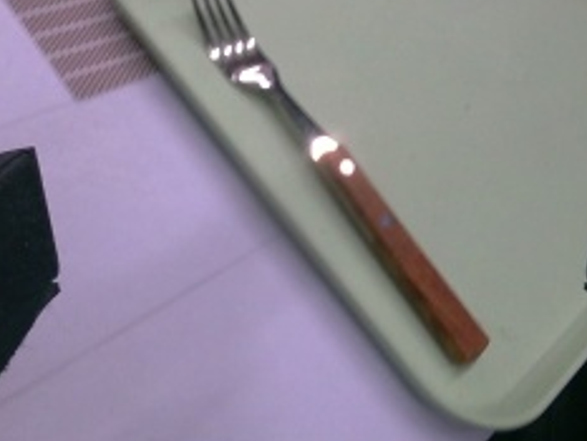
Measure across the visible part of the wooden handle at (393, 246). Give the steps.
Physical size ≈ 10.8 cm
Opposite edges: (314, 141), (476, 356)
Size in the image = √((476 − 314)² + (356 − 141)²) = 269 px
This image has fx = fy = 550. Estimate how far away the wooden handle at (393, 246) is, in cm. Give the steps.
Depth = focal length × physical size / size in the image = 550 × 10.8 / 269 = 22.1 cm
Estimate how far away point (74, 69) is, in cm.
22.8
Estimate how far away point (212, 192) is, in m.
0.22
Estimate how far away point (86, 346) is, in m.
0.18
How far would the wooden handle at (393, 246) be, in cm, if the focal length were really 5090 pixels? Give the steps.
Depth = focal length × physical size / size in the image = 5090 × 10.8 / 269 = 204.4 cm
